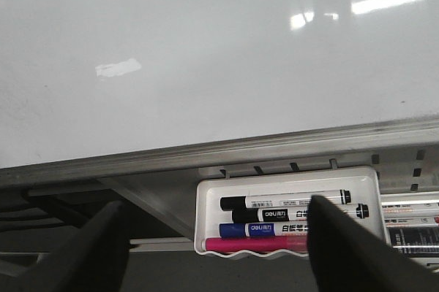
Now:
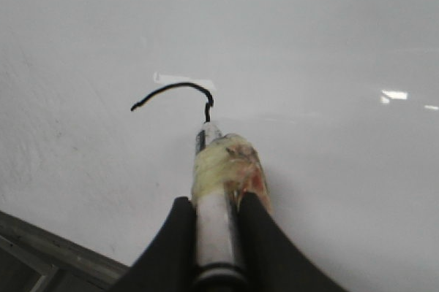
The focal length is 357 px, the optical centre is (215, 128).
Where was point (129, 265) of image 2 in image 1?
[56, 159]
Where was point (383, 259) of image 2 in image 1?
[190, 62]
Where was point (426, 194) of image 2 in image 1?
[191, 8]
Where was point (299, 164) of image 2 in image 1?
[122, 25]
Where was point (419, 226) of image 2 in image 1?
[197, 31]
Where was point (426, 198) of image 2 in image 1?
[192, 11]
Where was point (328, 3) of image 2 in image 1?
out of view
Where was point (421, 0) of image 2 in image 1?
out of view
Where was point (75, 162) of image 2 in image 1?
out of view
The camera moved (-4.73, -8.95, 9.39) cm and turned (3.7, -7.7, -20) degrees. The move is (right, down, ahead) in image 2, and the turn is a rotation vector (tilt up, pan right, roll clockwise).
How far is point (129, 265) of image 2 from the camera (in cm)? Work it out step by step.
Same point in image 1: (56, 159)
Lens distortion: small
Corrected for the turn = (56, 159) rotated by (-3.7, 7.7, 20) degrees = (105, 134)
Disparity in y = 134 - 265 = -131 px
Pixels from centre = 134 - 128 = 6 px
Depth = (focal length * move down - pixels from centre * move ahead) / disparity = (357 * (-8.95) - 6 * 9.39) / (-131) = (-3195.15 - 56.34) / (-131) = -3251.49 / (-131) = 24.8 cm
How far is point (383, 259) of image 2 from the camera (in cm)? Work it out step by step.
Same point in image 1: (190, 62)
Lens distortion: small
Corrected for the turn = (190, 62) rotated by (-3.7, 7.7, 20) degrees = (257, 89)
Disparity in y = 89 - 259 = -170 px
Pixels from centre = 89 - 128 = -39 px
Depth = (focal length * move down - pixels from centre * move ahead) / disparity = (357 * (-8.95) - (-39) * 9.39) / (-170) = (-3195.15 - (-366.21)) / (-170) = -2828.94 / (-170) = 16.6 cm
